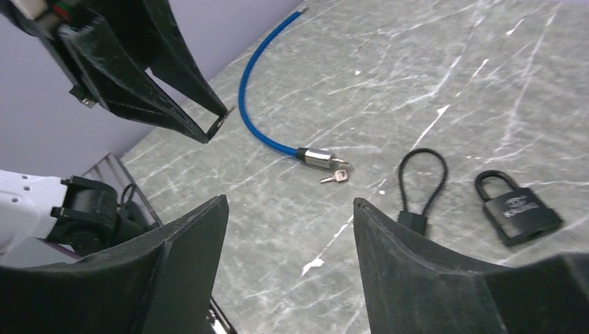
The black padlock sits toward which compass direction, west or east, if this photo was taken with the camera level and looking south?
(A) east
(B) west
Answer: (B)
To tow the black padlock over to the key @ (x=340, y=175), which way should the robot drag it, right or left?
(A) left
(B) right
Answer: (A)
